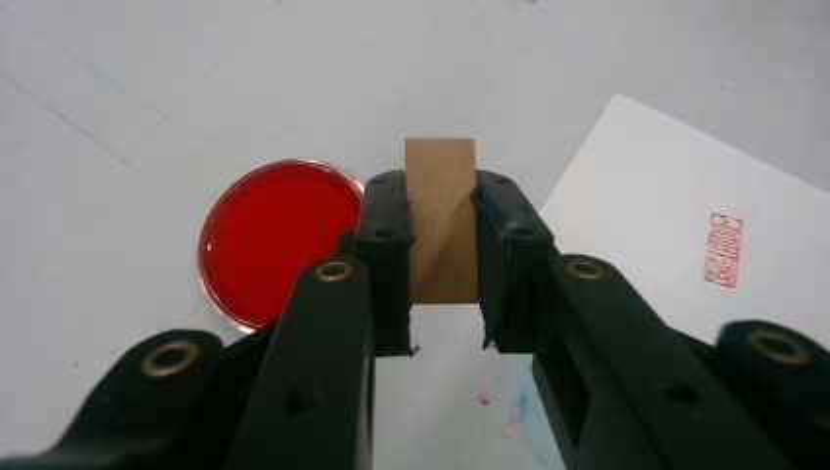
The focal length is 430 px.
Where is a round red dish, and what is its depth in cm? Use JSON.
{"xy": [280, 214], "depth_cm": 18.5}
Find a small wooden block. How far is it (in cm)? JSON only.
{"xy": [439, 157], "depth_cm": 10.3}
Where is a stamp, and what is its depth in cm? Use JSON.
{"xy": [725, 226], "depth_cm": 18.6}
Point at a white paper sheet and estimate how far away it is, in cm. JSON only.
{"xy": [666, 204], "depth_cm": 19.0}
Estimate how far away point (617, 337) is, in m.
0.06
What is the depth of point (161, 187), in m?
0.21
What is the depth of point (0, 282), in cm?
19.5
